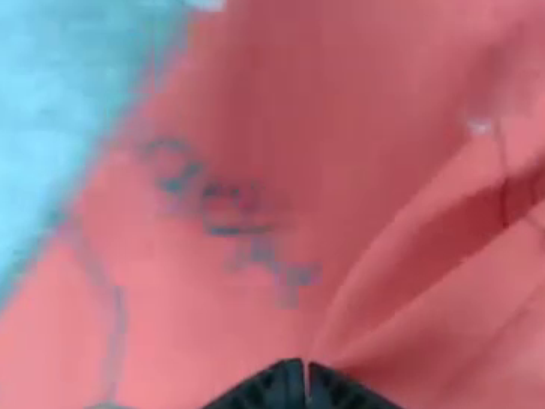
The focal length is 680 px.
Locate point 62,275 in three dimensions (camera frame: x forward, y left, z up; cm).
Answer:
(17.2, 5.1, -1.8)

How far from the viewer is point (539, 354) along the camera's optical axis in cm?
14.5

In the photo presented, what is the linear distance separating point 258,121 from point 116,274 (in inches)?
2.08

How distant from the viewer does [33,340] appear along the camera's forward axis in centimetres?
17.8

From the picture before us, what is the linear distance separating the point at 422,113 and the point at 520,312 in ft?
0.16

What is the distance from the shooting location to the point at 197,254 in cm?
16.6

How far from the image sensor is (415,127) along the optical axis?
0.14m

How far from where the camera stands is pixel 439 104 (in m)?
0.14

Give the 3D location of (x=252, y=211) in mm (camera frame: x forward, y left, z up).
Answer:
(155, 4, -2)

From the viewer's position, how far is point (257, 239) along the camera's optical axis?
15.6 centimetres

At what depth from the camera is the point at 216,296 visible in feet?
0.54

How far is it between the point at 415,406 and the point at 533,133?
65 millimetres

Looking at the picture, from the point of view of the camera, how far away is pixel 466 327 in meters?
0.14

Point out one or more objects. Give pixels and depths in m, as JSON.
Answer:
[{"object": "red shirt", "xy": [362, 125], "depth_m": 0.146}]

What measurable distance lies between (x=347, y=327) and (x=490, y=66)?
6.4 centimetres
